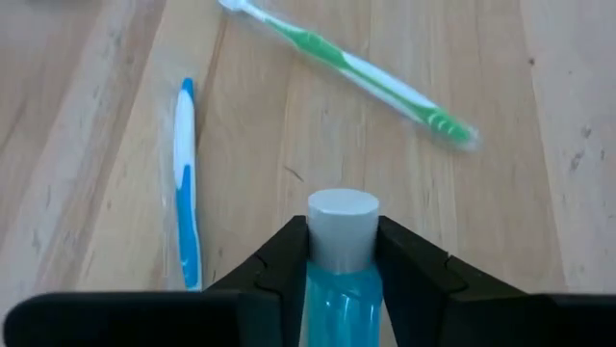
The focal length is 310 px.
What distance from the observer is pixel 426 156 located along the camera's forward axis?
0.542 feet

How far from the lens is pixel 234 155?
0.172m

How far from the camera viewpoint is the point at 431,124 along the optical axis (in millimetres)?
165

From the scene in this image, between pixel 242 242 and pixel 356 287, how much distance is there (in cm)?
8.0

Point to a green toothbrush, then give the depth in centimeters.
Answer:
(356, 71), 17.6 centimeters

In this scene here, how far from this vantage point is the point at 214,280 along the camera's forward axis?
0.497ft

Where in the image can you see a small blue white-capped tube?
[339, 252]

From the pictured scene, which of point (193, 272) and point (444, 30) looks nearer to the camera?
point (193, 272)

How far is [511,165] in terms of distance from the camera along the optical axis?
0.161 metres

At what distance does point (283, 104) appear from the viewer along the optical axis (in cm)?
18.1

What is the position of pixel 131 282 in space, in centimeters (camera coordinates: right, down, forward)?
(-8.8, 5.3, 15.3)

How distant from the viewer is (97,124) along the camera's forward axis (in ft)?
0.604

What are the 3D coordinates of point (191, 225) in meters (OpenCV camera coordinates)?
(-0.060, 0.025, 0.157)

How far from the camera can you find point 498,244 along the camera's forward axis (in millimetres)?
149

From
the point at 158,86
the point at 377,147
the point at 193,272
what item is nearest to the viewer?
the point at 193,272

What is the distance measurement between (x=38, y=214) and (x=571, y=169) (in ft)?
0.931

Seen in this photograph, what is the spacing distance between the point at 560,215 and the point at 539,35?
11.1 centimetres

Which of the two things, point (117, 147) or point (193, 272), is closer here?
point (193, 272)

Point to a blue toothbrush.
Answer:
(185, 183)

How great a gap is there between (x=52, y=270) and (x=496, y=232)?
0.733ft
